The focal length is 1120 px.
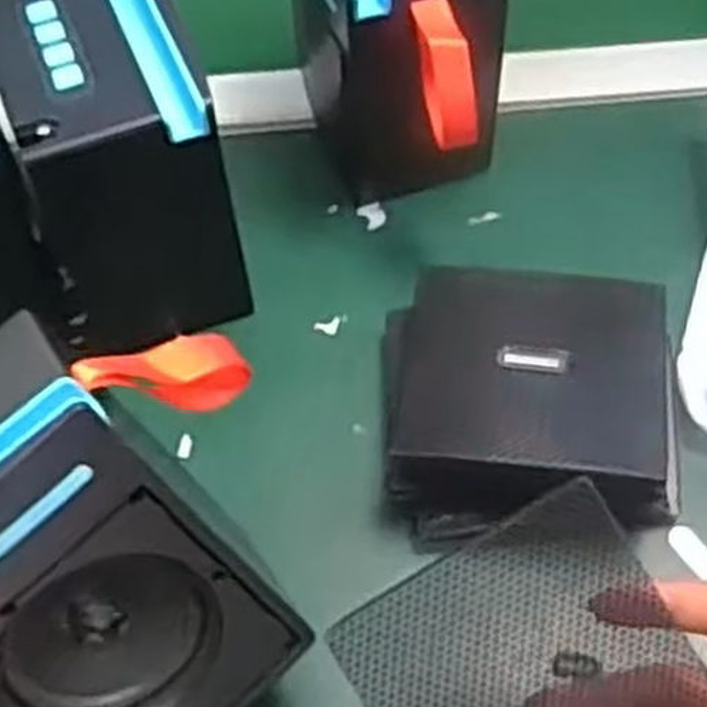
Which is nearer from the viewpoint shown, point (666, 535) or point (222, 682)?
point (222, 682)

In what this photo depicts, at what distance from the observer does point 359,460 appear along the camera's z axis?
0.52m

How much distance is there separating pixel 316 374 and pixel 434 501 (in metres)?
0.10

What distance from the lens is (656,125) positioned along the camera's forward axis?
0.59 meters

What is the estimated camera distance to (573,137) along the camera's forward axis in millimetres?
595

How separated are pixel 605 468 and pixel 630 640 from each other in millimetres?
104

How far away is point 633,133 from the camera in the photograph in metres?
0.59

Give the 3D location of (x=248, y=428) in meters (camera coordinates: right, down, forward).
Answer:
(-0.050, 0.036, 0.528)

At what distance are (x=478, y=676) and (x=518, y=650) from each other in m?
0.02

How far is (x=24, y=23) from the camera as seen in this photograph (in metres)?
0.47

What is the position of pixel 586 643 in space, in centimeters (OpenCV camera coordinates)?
(7.7, 9.5, 36.1)

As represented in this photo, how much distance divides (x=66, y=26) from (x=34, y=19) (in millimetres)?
14

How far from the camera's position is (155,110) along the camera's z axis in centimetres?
44.5

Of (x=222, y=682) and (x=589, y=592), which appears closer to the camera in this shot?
(x=589, y=592)

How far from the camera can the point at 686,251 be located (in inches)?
21.53

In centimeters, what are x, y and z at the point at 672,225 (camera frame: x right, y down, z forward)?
(15.9, -6.4, 55.8)

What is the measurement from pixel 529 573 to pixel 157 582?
0.430 feet

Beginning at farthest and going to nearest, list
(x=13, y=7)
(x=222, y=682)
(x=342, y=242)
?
(x=342, y=242), (x=13, y=7), (x=222, y=682)

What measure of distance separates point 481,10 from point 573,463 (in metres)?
0.20

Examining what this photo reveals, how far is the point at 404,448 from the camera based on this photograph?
472 millimetres

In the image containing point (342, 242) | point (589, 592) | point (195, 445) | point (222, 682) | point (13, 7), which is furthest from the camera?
point (342, 242)

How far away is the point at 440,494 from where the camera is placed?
18.70 inches

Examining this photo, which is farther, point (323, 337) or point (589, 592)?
point (323, 337)
